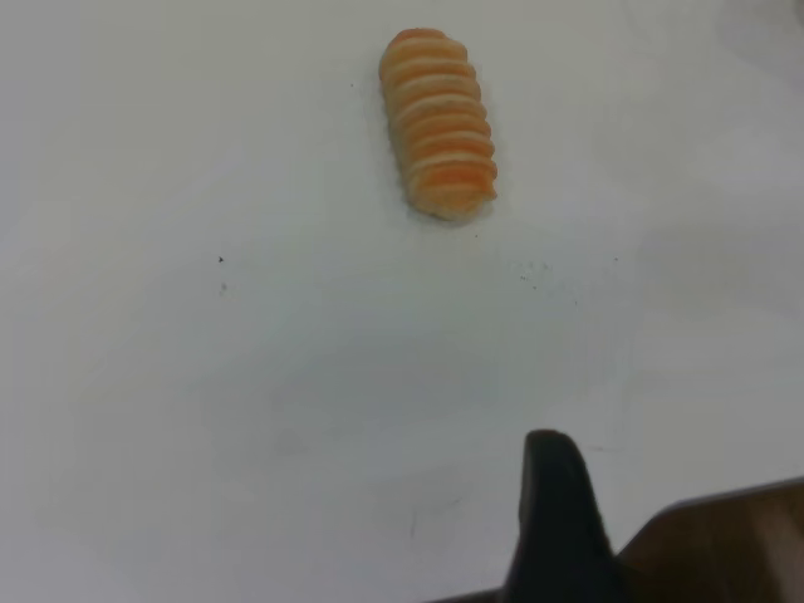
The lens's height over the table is 42 centimeters.
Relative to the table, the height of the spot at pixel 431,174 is 4 centimeters.
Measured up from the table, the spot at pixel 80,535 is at 0 centimeters.
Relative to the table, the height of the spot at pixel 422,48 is 4 centimeters.
